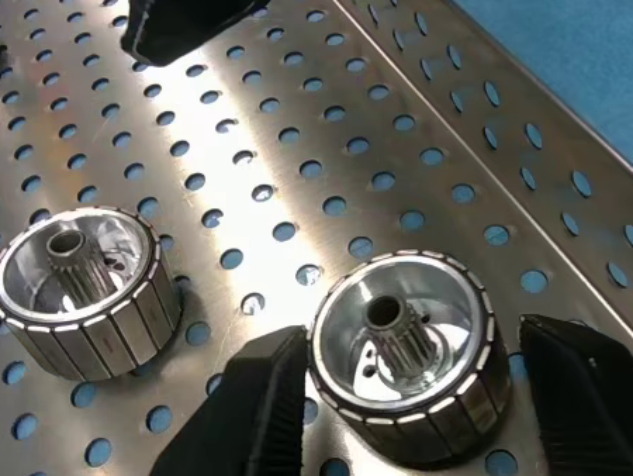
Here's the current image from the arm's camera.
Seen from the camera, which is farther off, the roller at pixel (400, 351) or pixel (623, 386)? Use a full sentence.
Out of the roller at pixel (400, 351) and pixel (623, 386), the one further from the camera is the roller at pixel (400, 351).

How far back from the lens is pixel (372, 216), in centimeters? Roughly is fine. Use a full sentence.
The camera sees pixel (372, 216) at a depth of 14 cm.

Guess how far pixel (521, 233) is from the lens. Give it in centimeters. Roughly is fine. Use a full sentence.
From the viewpoint of this photo, pixel (521, 233) is 13 cm away.

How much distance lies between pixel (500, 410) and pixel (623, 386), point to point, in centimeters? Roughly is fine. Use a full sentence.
The straight-line distance between pixel (500, 410) and pixel (623, 386) is 3 cm.

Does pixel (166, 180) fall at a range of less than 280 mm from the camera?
yep

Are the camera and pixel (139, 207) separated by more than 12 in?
nope

